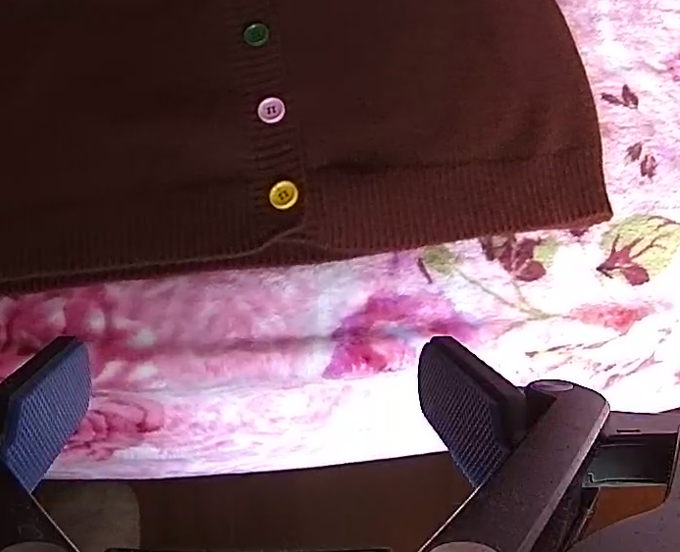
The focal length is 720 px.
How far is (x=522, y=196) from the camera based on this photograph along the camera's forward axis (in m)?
0.457

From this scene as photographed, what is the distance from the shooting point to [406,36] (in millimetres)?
489

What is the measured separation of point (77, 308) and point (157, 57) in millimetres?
179

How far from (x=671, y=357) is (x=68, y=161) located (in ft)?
1.449

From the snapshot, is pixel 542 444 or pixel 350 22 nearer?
pixel 542 444

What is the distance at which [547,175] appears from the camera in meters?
0.464

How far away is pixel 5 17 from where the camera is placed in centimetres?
46.6

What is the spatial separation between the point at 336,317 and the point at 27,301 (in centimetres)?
18.9

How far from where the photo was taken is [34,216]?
42.1 cm

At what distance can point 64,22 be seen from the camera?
469 millimetres

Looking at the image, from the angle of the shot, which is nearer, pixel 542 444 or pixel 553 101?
pixel 542 444

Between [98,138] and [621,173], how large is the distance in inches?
13.99

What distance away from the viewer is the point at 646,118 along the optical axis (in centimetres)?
49.7

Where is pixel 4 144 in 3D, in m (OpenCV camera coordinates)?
(-0.218, -0.083, 0.432)

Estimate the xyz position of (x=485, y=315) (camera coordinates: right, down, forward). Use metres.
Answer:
(0.090, 0.025, 0.443)

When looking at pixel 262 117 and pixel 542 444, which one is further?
pixel 262 117

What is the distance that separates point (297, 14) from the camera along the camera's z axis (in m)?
0.488

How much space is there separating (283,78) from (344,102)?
45 millimetres

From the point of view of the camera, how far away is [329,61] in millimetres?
476

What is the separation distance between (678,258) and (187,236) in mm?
328

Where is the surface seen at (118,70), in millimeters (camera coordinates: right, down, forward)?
(-149, -138, 458)
